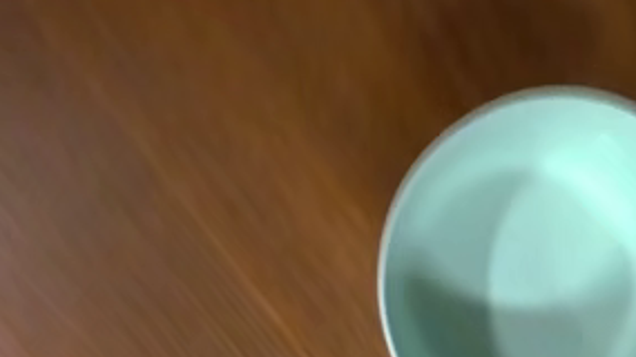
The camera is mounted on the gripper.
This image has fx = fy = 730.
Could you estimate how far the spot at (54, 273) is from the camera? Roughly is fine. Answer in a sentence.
It's about 26 cm away.
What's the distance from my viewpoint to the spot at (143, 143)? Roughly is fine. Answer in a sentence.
It's 26 cm away.
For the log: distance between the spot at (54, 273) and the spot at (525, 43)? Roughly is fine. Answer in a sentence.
It comes to 18 cm.
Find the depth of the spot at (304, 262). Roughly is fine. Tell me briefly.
Somewhere near 26 cm.
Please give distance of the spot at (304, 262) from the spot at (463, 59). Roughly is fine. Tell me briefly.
~9 cm
